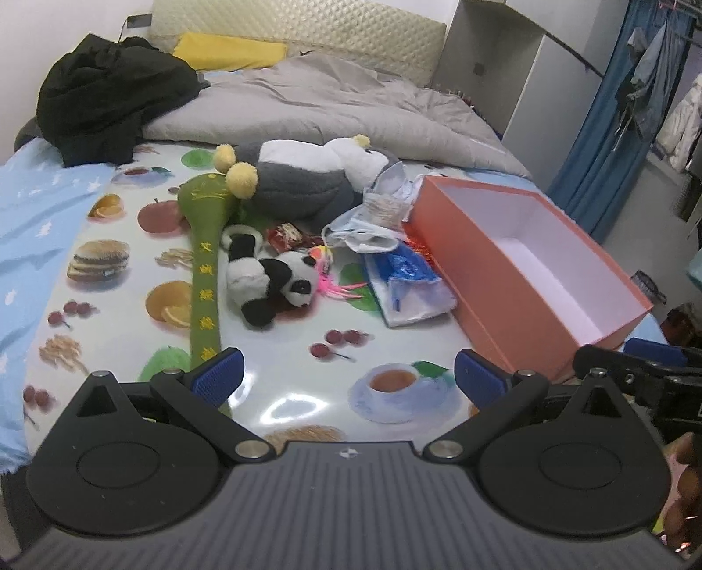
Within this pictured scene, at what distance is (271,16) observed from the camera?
1.413 meters

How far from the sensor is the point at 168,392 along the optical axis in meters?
0.077

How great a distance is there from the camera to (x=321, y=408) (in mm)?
294

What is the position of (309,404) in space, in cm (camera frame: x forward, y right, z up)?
(29.5, -3.9, -12.3)

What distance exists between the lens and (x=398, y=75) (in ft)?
5.835

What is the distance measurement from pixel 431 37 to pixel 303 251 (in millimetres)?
2012

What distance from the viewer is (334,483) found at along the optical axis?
1.98 inches

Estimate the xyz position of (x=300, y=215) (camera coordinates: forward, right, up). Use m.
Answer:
(0.471, -0.072, 0.087)

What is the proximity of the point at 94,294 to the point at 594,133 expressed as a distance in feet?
9.276

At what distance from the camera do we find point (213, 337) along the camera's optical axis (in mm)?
295

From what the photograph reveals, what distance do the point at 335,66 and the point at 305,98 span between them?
1.189 feet

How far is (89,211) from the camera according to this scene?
0.407m

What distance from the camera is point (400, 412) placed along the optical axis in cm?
30.8

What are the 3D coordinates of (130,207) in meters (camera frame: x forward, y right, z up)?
(0.438, -0.355, 0.110)

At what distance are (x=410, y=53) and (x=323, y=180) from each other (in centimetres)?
184.3

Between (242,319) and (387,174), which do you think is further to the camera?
(387,174)

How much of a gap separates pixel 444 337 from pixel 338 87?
1018mm

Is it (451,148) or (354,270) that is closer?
(354,270)

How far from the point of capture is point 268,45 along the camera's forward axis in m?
1.481

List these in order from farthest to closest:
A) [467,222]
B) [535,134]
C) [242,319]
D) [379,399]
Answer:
[535,134] → [467,222] → [242,319] → [379,399]

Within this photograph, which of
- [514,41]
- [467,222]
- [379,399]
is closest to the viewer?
[379,399]

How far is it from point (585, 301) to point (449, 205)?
349 mm
